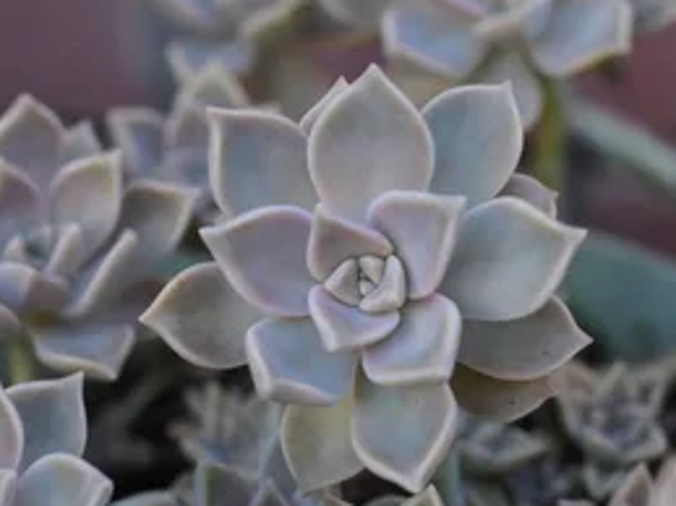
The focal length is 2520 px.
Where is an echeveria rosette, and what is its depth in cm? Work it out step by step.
Position in the image: (377, 277)
Opposite edges: (351, 476), (392, 84)
Span in the image = √((392 − 351)² + (476 − 84)²) = 394 px
Actual span ≈ 7.3 cm
Distance from the camera = focal length × actual span / span in the image = 2520 × 7.3 / 394 = 46.7 cm
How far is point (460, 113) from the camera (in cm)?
47.7
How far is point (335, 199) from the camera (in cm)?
47.3
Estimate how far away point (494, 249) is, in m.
0.47
